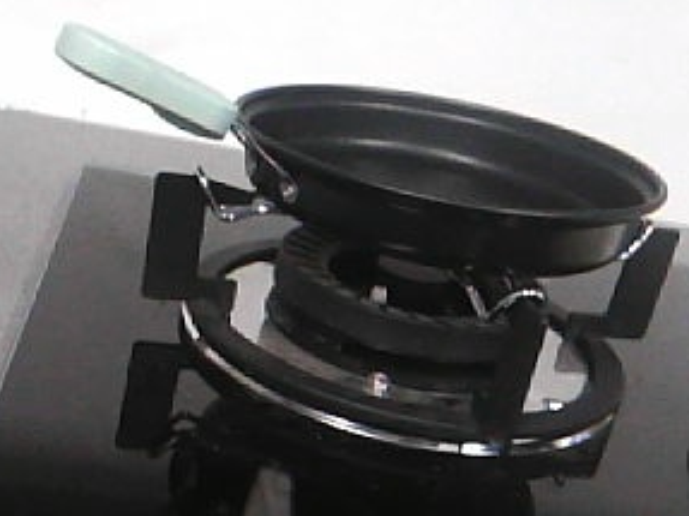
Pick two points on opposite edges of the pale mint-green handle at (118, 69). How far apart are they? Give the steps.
Actual size ≈ 6.1 cm
Opposite edges: (56, 38), (230, 125)
Apparent size = √((230 - 56)² + (125 - 38)²) = 195 px
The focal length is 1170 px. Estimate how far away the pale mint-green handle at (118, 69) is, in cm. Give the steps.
Distance from the camera = focal length · actual size / apparent size = 1170 · 6.1 / 195 = 36.6 cm
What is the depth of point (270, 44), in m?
0.702
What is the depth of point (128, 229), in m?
0.566
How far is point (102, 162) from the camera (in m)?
0.656
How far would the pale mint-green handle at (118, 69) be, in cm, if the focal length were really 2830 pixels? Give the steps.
Distance from the camera = focal length · actual size / apparent size = 2830 · 6.1 / 195 = 88.5 cm
